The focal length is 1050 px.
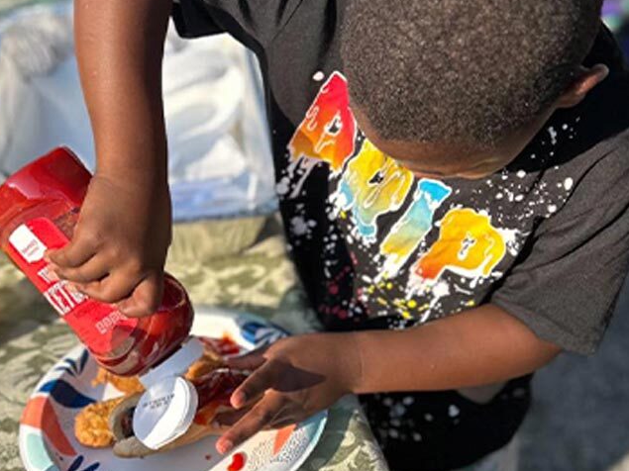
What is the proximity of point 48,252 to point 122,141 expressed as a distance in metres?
0.15

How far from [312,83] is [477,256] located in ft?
0.84

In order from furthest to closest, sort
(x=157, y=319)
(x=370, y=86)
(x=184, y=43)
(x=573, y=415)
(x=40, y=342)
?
1. (x=573, y=415)
2. (x=184, y=43)
3. (x=40, y=342)
4. (x=157, y=319)
5. (x=370, y=86)

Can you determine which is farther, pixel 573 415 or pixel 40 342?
pixel 573 415

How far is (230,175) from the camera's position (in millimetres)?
1398

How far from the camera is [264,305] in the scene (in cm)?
131

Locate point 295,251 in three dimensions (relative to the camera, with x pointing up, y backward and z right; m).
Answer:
(-0.02, -1.30, -0.02)

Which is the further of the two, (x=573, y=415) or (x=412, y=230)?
(x=573, y=415)

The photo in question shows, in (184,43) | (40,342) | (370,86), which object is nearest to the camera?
(370,86)

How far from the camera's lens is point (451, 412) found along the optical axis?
1.35 meters

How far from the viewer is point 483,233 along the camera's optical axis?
1109 mm

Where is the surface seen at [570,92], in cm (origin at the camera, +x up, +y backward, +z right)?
(12, -88, 21)

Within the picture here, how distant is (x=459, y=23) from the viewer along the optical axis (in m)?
0.79

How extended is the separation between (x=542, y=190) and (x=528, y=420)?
1290mm

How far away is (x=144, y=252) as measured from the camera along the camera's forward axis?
3.35 feet

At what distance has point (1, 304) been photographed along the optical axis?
1325 millimetres

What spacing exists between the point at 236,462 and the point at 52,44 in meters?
0.81

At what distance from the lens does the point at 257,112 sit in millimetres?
1488

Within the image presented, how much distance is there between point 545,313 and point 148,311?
406 mm

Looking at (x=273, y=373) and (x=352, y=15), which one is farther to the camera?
(x=273, y=373)

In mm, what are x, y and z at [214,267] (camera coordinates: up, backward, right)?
(-42, -1370, -130)

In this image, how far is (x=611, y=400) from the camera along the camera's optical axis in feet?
7.41

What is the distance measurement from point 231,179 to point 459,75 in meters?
0.61
